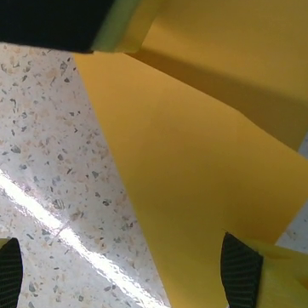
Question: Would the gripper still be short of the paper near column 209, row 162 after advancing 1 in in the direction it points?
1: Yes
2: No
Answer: 1

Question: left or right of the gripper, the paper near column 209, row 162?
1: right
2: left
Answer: 1

